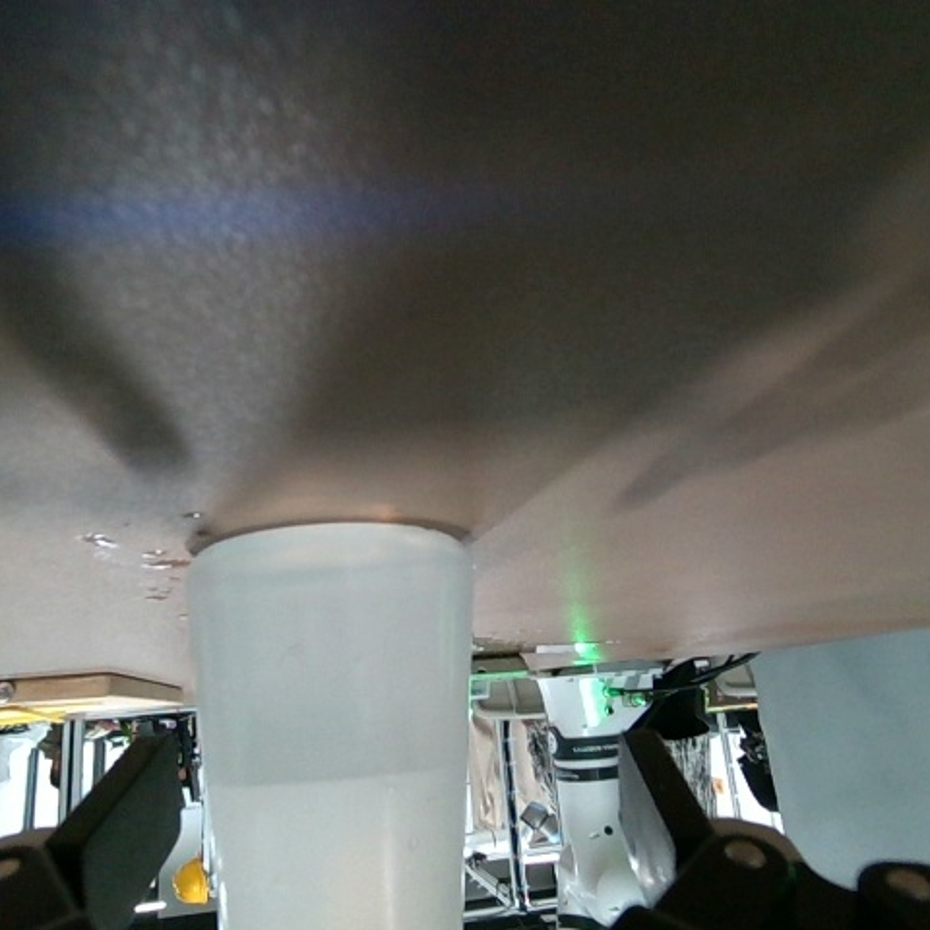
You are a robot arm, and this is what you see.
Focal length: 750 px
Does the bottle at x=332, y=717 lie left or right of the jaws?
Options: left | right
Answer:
left
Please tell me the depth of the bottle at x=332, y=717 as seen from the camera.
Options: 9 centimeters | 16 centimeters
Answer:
16 centimeters
